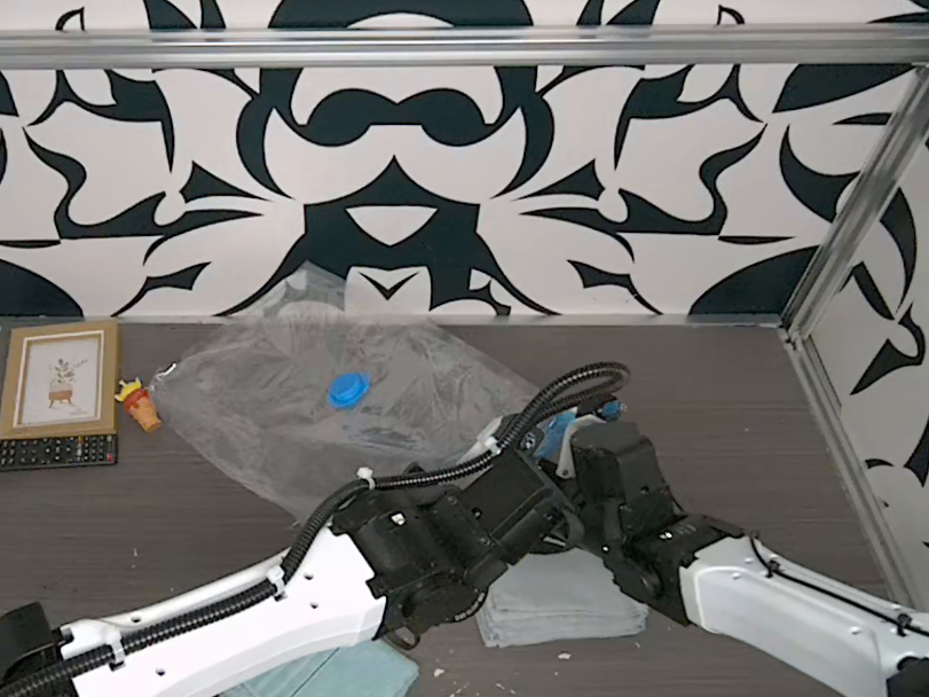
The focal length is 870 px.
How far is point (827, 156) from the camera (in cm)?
106.5
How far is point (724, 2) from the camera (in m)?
0.930
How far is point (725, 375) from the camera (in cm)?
119.9
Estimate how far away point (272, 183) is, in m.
1.103
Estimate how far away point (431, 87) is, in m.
0.998
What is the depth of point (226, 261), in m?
1.189
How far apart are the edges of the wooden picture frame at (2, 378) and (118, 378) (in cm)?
15.3
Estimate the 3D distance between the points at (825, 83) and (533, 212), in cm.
35.7
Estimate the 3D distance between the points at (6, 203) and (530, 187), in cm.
67.5
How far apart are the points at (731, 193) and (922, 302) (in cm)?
25.5
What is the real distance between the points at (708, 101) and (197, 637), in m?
0.888
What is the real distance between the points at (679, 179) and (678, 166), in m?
0.025
